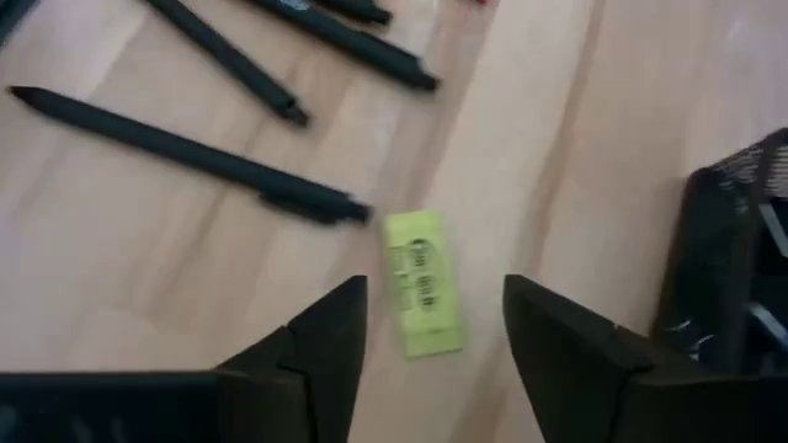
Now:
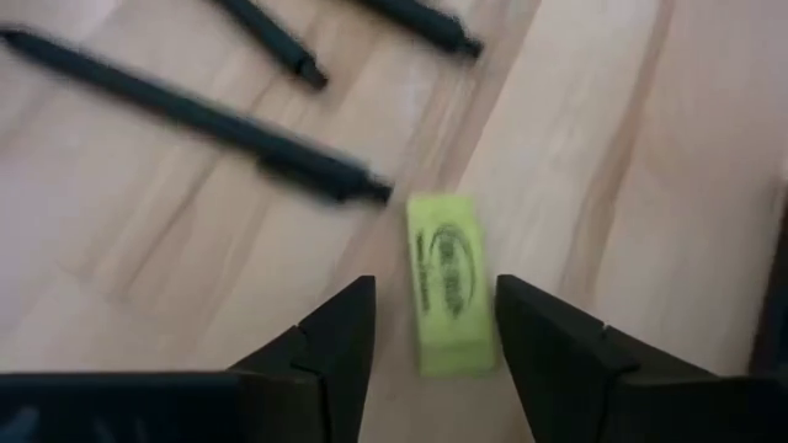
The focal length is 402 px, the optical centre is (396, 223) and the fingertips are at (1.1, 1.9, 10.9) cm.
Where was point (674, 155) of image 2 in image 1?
[597, 164]
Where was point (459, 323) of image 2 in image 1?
[433, 314]
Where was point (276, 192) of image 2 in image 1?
[276, 221]
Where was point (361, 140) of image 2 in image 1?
[343, 168]
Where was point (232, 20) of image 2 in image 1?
[221, 68]
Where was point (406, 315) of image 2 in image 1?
[389, 311]
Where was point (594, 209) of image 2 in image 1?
[536, 214]
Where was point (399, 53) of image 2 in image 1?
[370, 88]
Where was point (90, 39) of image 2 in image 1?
[96, 93]
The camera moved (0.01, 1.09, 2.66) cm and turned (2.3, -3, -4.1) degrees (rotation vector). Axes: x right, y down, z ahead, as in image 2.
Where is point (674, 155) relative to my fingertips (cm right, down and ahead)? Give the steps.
In image 1: (597, 164)
Lens distortion: small
Corrected for the turn = (597, 164) rotated by (-2.3, 3, 4.1) degrees = (626, 195)
Parallax in x = 626 - 674 = -48 px
Pixels from centre = 626 - 396 = 230 px
Depth = (focal length * move right - pixels from centre * move ahead) / parallax = (402 * 0.01 - 230 * 2.66) / (-48) = (4.02 - 611.8) / (-48) = -607.78 / (-48) = 12.7 cm
Right of the camera = (x - centre x) * depth / focal length = (674 - 396) * 12.7 / 402 = 8.8 cm
Down from the camera = (y - centre y) * depth / focal length = (155 - 223) * 12.7 / 402 = -2.1 cm
Offset = (right, down, depth) - fingertips = (8.8, -2.1, 12.7) - (1.1, 1.9, 10.9) = (7.7, -4.0, 1.8) cm
Would the fingertips close on that exact spot? no
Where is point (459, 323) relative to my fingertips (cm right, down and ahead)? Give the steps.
In image 1: (433, 314)
Lens distortion: small
Corrected for the turn = (433, 314) rotated by (-2.3, 3, 4.1) degrees = (448, 335)
Parallax in y = 335 - 323 = 12 px
Pixels from centre = 335 - 223 = 112 px
Depth = (focal length * move down - pixels from centre * move ahead) / parallax = (402 * 1.09 - 112 * 2.66) / 12 = (438.18 - 297.92) / 12 = 140.26 / 12 = 11.7 cm
Right of the camera = (x - centre x) * depth / focal length = (459 - 396) * 11.7 / 402 = 1.8 cm
Down from the camera = (y - centre y) * depth / focal length = (323 - 223) * 11.7 / 402 = 2.9 cm
Offset = (right, down, depth) - fingertips = (1.8, 2.9, 11.7) - (1.1, 1.9, 10.9) = (0.7, 1.0, 0.8) cm
Would the fingertips close on that exact spot? maybe
